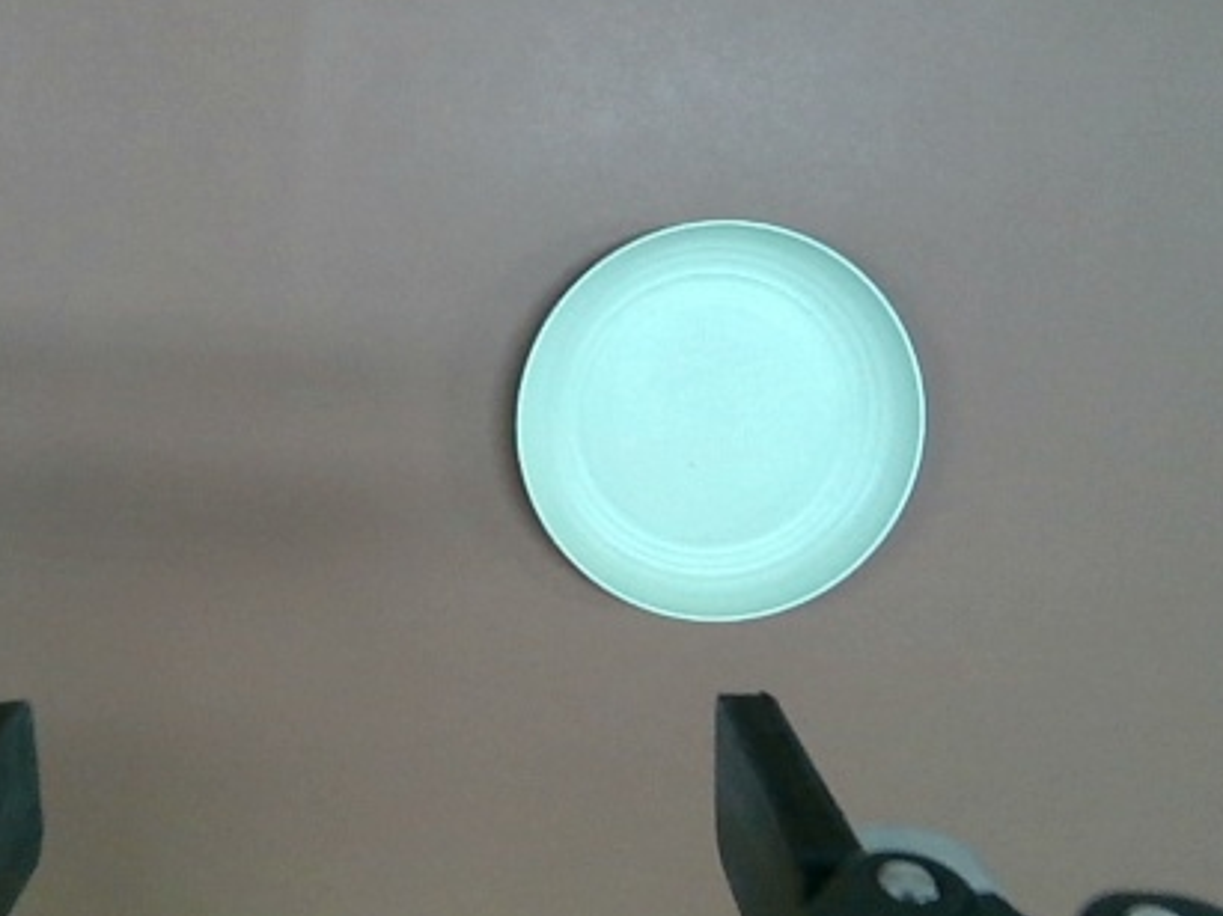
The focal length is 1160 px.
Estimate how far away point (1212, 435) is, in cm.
65.0
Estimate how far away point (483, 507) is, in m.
0.663
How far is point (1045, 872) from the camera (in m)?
0.676
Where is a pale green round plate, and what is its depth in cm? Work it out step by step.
Position in the image: (721, 391)
Opposite edges: (519, 420), (923, 420)
Size in the image = 923 - 519 = 404 px
Real size ≈ 22.3 cm
Distance = focal length × real size / size in the image = 1160 × 22.3 / 404 = 64.0 cm
